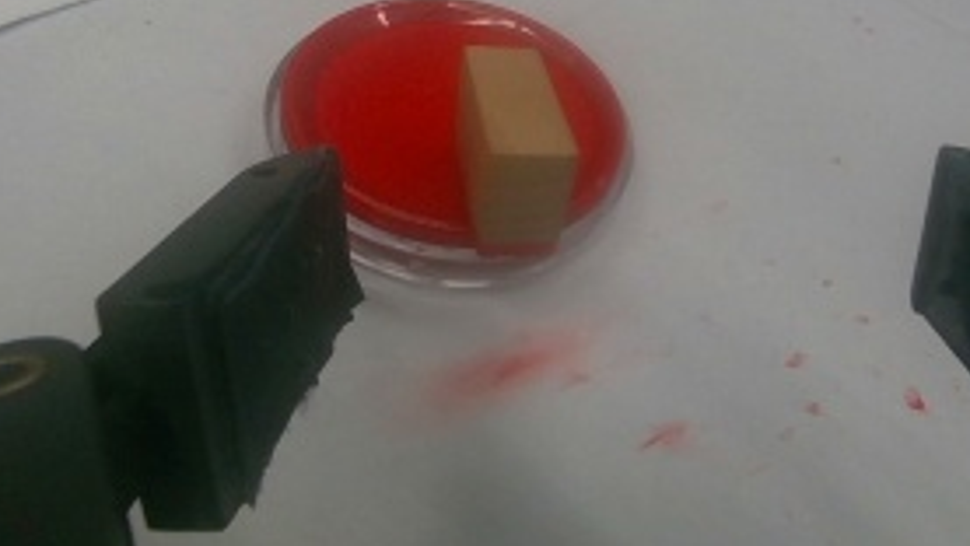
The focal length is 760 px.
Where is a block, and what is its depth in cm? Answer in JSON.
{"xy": [520, 152], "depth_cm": 12.4}
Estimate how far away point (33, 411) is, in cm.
5.6
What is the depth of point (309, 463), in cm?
12.4
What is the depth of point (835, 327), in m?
0.17
